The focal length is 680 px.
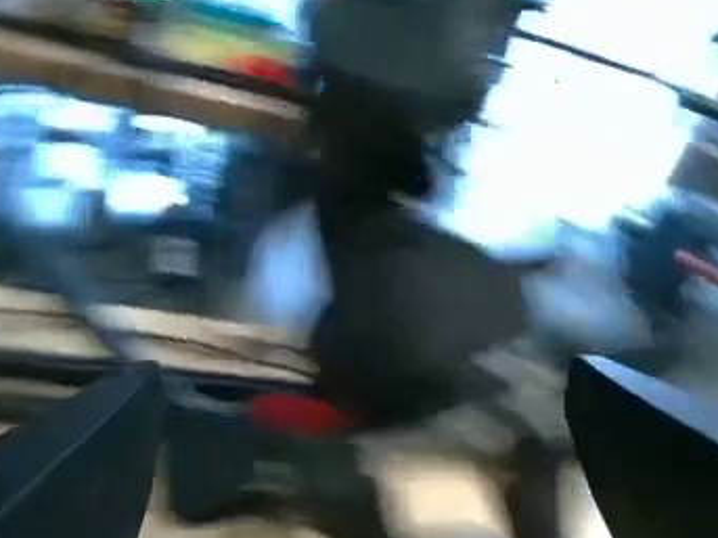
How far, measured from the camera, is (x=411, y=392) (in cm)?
22.1

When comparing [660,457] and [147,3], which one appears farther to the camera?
[147,3]

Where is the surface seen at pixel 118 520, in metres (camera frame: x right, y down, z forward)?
(-0.031, 0.033, 0.086)

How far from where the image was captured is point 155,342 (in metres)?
0.663

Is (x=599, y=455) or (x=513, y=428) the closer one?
(x=599, y=455)

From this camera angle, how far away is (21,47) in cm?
152.4

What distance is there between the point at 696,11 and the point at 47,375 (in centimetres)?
354.9

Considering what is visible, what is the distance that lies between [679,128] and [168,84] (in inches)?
108.18

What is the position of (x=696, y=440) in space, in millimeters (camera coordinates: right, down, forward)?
(41, 21, 85)

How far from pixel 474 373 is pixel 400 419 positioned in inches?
1.11

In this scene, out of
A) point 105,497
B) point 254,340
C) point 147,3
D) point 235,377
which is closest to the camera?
point 105,497

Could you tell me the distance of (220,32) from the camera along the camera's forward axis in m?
1.750

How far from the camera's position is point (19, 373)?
1.823 ft

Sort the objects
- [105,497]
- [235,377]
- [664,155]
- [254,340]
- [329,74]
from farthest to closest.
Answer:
[664,155]
[254,340]
[235,377]
[329,74]
[105,497]

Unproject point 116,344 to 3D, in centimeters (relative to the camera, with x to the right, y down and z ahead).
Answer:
(-23.4, 7.3, 64.2)

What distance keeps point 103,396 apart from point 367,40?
0.133 meters

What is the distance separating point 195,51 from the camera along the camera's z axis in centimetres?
170.8

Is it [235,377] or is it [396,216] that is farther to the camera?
[235,377]

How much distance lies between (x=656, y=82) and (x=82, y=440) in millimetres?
3756

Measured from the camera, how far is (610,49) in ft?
10.967

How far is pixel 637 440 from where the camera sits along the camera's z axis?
9.7cm

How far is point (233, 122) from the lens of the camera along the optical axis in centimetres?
172.4

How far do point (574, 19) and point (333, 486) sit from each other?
3.476 m
